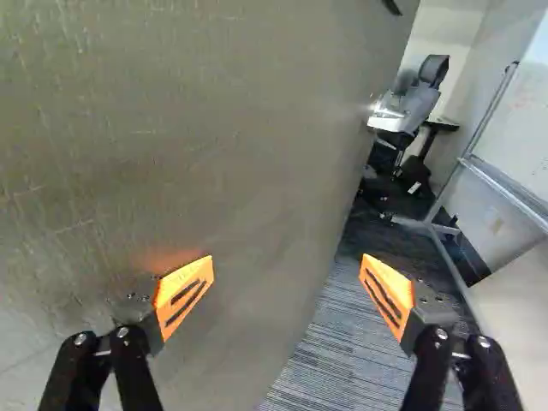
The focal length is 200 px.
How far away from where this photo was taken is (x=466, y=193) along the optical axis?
1691 millimetres

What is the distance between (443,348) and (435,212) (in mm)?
1920

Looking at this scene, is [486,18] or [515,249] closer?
[515,249]

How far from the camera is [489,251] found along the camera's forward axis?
1.353m

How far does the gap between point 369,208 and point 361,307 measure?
3.629ft

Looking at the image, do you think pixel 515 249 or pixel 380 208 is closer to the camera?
pixel 515 249

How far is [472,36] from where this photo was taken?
197.4 centimetres

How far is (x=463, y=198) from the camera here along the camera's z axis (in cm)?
171.2

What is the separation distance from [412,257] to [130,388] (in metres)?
1.750

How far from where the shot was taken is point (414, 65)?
2.129 metres

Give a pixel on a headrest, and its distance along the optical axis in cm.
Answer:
(434, 69), 140.6 cm

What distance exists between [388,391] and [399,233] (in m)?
1.184

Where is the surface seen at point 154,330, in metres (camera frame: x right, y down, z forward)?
(-0.073, 0.067, 0.116)

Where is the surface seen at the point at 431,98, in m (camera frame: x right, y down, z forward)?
(1.072, -0.824, 1.433)

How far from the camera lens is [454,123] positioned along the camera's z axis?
209.9 cm

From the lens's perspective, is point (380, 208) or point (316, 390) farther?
point (380, 208)

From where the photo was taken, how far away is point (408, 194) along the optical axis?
2.334 meters

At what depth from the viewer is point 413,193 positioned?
2347 millimetres
